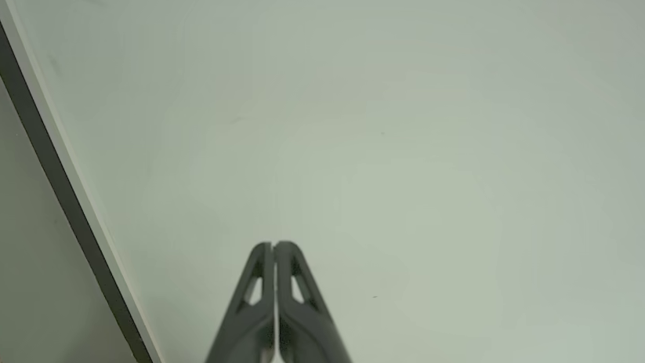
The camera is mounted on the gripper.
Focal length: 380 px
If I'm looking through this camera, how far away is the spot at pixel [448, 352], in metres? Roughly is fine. 0.90 m
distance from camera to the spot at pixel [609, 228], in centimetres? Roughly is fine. 76 cm
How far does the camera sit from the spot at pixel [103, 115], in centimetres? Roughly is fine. 62 cm
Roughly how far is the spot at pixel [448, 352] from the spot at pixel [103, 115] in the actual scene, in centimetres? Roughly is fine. 88 cm
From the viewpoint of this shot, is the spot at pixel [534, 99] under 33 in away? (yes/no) Yes
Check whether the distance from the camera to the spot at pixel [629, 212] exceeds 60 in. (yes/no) No
